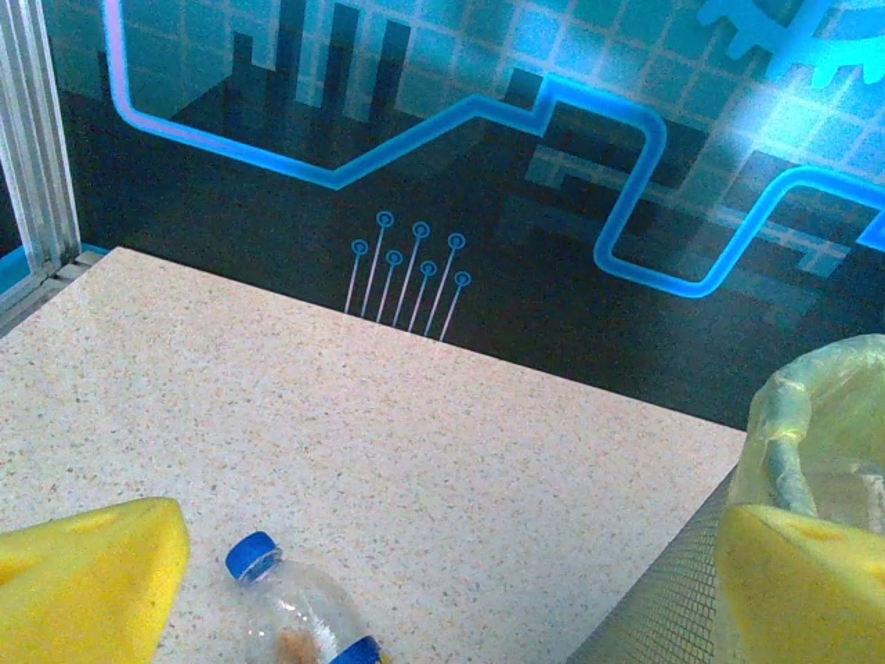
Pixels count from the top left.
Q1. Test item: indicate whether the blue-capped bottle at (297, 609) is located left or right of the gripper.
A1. left

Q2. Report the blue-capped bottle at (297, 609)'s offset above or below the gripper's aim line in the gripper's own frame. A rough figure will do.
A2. 21 centimetres down

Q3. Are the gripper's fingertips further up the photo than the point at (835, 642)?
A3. yes

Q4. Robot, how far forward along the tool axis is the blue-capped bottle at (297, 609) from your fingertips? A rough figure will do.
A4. around 14 centimetres

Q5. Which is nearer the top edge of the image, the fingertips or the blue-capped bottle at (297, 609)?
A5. the fingertips

